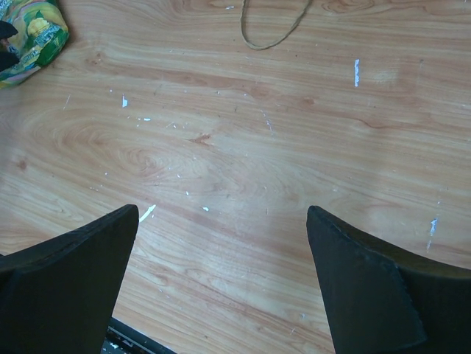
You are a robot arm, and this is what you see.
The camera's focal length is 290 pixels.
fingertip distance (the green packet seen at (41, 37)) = 38.4 cm
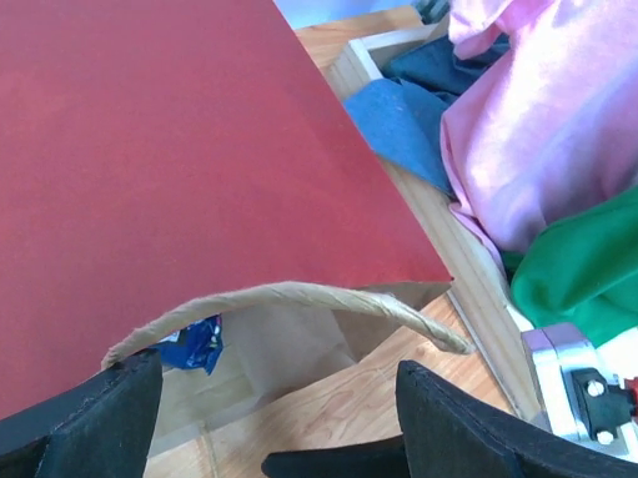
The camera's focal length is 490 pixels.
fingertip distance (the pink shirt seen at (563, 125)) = 31.3 cm
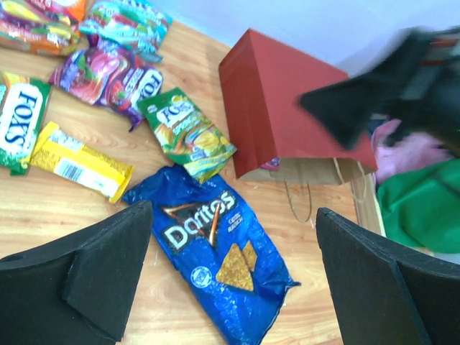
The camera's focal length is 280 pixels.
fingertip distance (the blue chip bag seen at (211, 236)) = 29.8 cm
